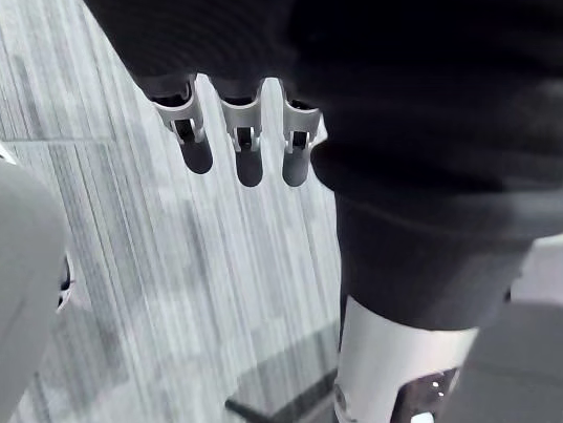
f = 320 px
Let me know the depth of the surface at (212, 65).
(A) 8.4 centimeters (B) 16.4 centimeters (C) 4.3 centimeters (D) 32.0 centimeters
A
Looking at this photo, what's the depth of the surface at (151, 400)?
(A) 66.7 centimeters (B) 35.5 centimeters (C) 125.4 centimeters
A
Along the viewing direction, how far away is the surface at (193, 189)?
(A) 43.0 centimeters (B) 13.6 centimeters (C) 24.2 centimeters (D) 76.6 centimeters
D
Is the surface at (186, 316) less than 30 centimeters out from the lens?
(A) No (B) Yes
A
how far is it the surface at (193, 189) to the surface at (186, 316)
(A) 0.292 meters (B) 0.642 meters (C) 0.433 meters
A
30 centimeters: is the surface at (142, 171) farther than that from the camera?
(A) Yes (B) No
A
